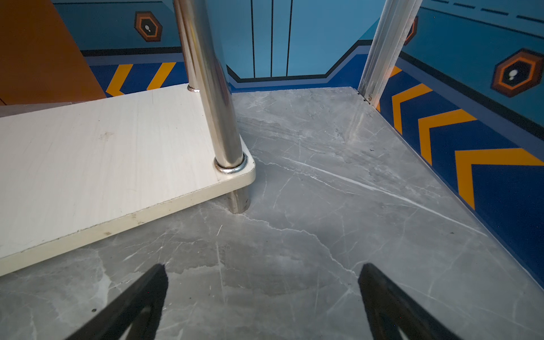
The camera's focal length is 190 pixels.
### I'd like the distance from the camera to the chrome post at x=231, y=159. Use millimeters. Number only.
160

### Does the chrome post at x=231, y=159 lie left or right of the jaws?
left

### vertical gripper-frame offset to the chrome post at x=231, y=159 in millimeters? Number only. Use signs: + is down.
-19

